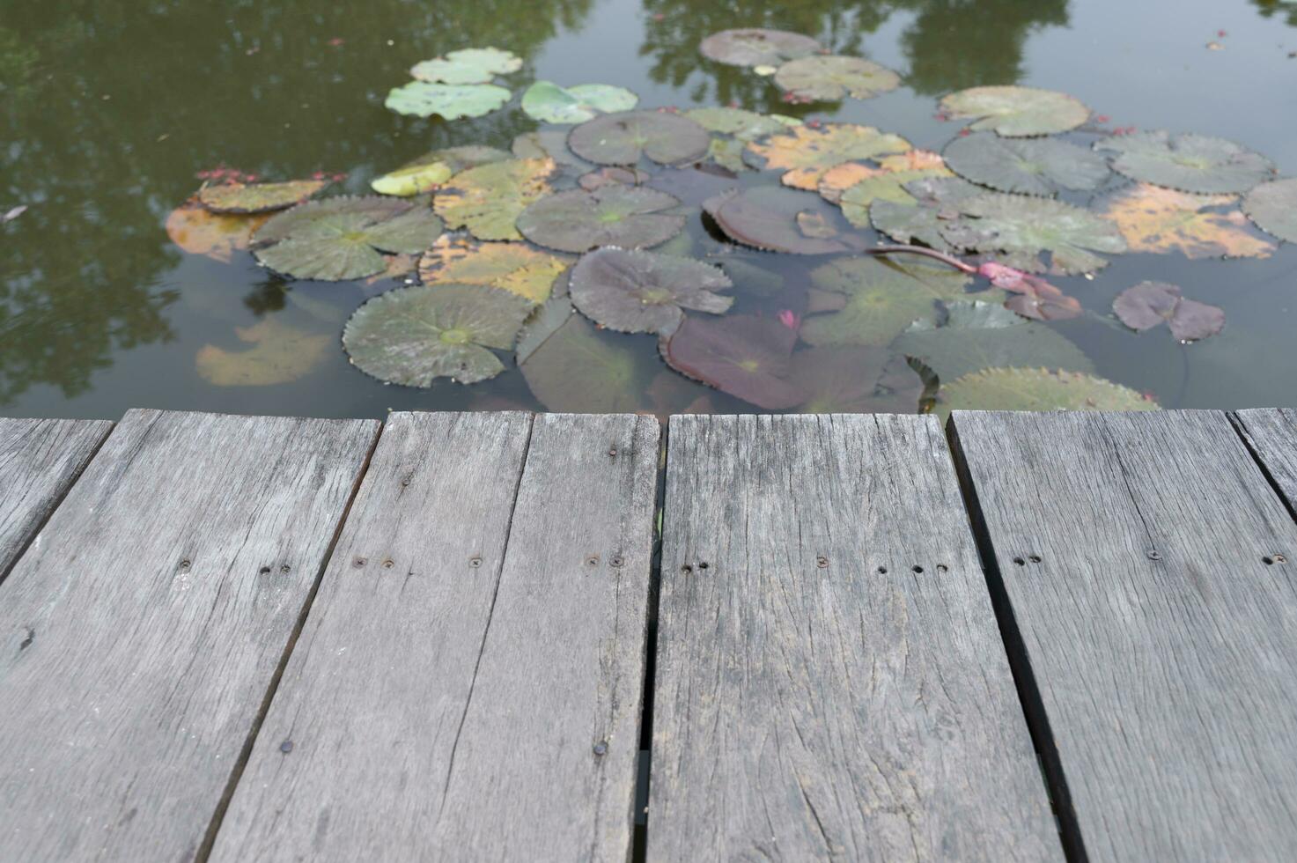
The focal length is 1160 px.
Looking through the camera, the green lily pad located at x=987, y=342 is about 1320 mm away.
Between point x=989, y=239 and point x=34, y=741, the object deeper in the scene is point x=989, y=239.
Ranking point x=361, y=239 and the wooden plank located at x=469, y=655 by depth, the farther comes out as point x=361, y=239.
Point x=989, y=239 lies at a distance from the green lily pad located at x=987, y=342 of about 223 mm.
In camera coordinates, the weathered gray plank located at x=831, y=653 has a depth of 666 mm.
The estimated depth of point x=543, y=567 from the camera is 712 mm.
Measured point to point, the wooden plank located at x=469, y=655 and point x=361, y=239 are 964 mm apart.
